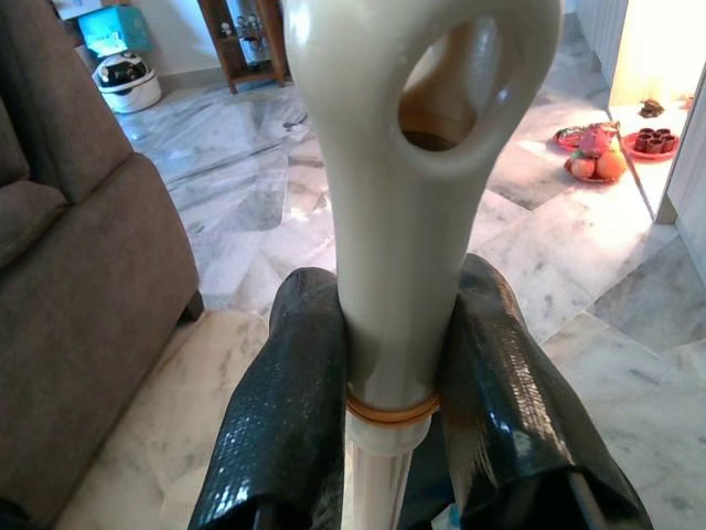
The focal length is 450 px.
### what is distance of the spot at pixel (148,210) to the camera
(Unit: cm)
89.6 centimetres.

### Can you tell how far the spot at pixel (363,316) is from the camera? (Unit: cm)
Somewhere near 7.6 centimetres.

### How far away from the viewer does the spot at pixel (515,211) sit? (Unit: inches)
That's 48.2 inches.

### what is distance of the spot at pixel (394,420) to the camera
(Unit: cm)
It's 9.3 centimetres away.

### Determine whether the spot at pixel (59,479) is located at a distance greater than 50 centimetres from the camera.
yes

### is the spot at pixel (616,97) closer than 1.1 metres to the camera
no

